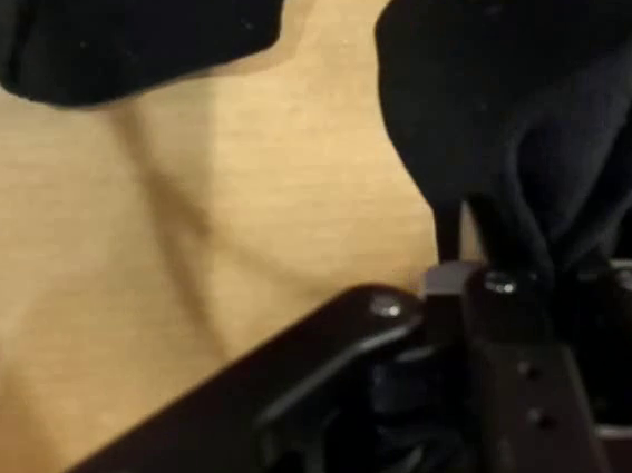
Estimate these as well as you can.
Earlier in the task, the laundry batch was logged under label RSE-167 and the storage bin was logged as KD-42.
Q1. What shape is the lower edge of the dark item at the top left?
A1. It is a smooth edge with rounded corners.

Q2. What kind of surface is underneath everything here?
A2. It is a light tan surface that looks like wood grain.

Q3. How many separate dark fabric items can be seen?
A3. Two

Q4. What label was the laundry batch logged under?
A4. The laundry batch was logged under label RSE-167.

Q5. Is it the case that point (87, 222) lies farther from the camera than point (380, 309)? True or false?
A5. True.

